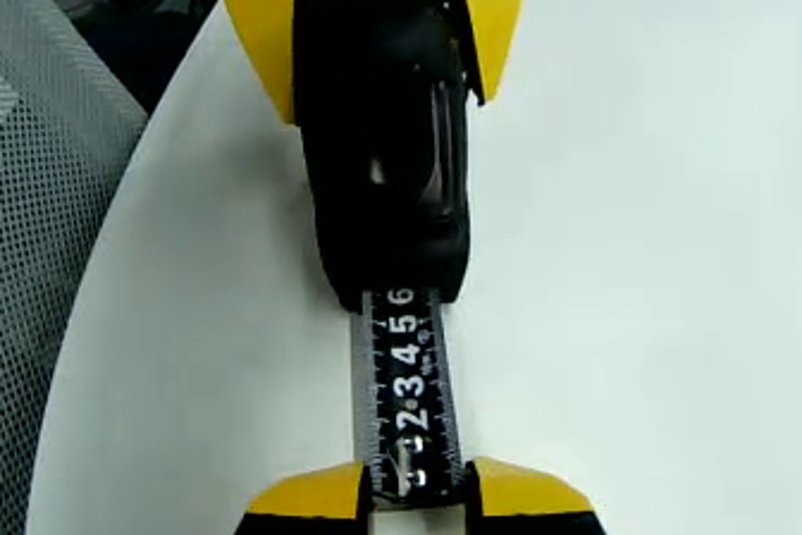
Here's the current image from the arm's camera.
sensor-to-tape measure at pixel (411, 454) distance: 114 millimeters
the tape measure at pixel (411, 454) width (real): 24 millimeters
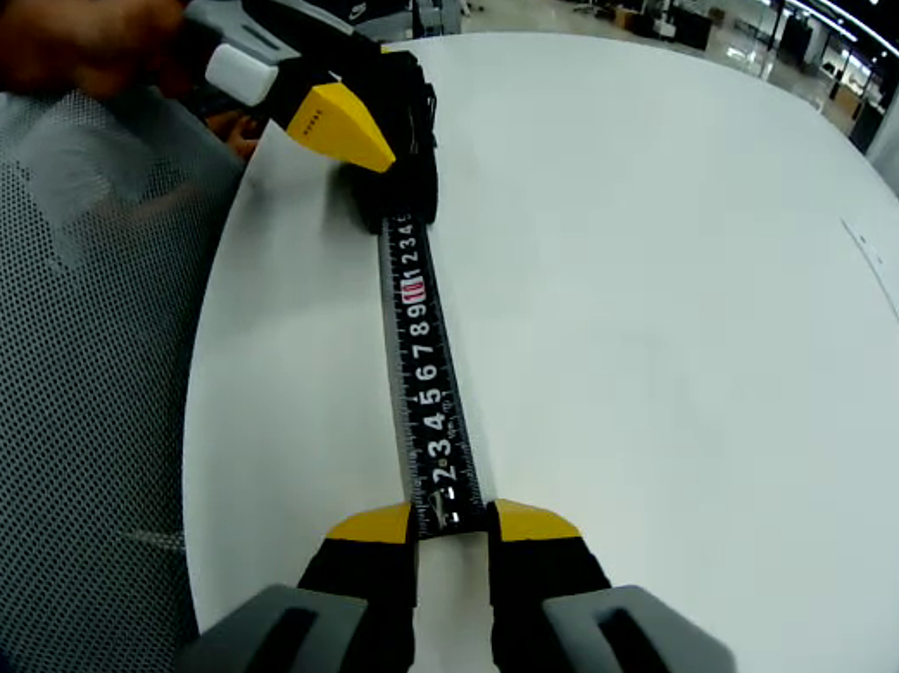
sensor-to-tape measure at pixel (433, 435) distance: 125 millimeters
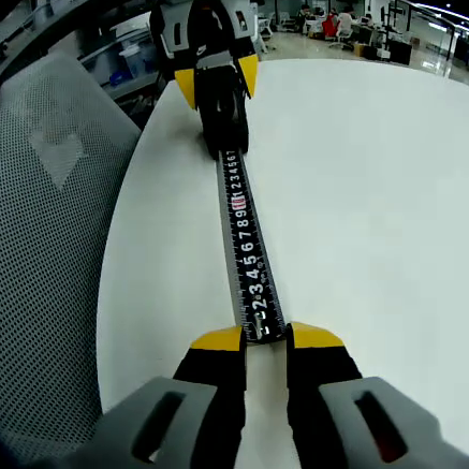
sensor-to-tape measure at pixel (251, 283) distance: 130 millimeters
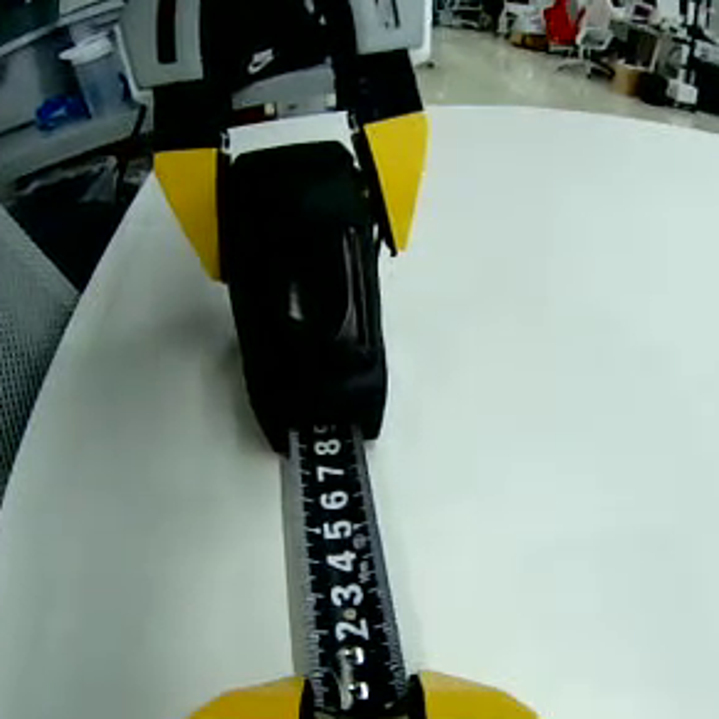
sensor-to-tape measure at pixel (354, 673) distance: 113 millimeters
